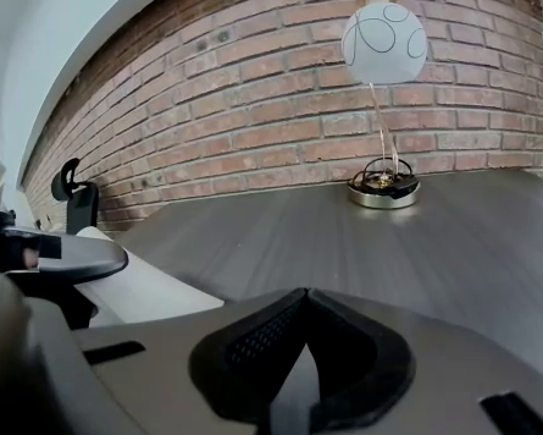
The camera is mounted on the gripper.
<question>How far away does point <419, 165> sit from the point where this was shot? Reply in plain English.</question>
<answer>The camera sees point <419, 165> at a depth of 0.336 m.</answer>
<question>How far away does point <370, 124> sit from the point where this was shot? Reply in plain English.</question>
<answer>The camera sees point <370, 124> at a depth of 0.335 m.</answer>
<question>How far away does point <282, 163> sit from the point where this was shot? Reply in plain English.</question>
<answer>The camera sees point <282, 163> at a depth of 0.436 m.</answer>
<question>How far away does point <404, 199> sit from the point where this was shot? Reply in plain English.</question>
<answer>The camera sees point <404, 199> at a depth of 0.236 m.</answer>
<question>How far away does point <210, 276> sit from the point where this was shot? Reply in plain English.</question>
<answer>The camera sees point <210, 276> at a depth of 0.225 m.</answer>
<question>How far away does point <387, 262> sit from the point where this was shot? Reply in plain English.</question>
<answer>The camera sees point <387, 262> at a depth of 0.168 m.</answer>
